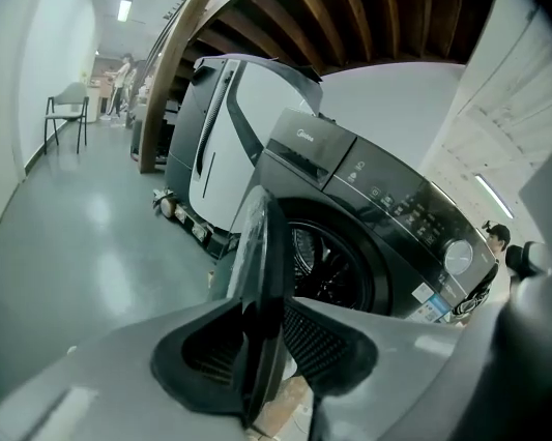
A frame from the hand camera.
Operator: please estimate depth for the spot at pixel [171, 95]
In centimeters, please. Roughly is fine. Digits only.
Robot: 110
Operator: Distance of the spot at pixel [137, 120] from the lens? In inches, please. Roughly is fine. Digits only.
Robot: 41
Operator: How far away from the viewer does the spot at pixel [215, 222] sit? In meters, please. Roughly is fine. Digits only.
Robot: 0.75
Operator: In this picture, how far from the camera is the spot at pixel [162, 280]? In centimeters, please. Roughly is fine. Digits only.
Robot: 64
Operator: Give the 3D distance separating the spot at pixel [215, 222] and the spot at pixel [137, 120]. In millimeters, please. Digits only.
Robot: 1504
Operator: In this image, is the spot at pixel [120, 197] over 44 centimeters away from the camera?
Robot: Yes
